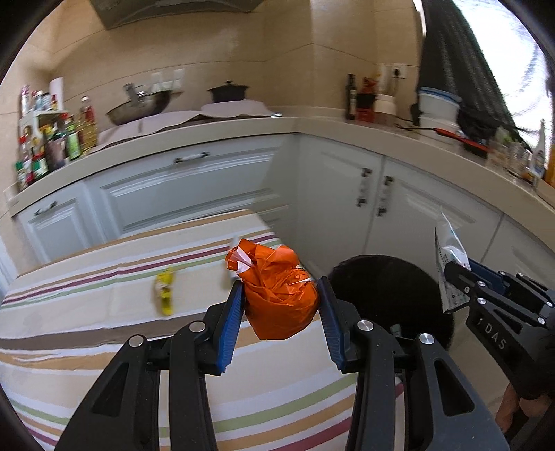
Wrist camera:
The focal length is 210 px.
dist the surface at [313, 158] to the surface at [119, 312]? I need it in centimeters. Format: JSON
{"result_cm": 74.7}
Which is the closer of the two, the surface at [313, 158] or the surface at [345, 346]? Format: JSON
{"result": "surface at [345, 346]"}
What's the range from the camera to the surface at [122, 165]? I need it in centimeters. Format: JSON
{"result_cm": 51.2}
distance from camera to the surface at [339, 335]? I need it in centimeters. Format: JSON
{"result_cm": 7.2}
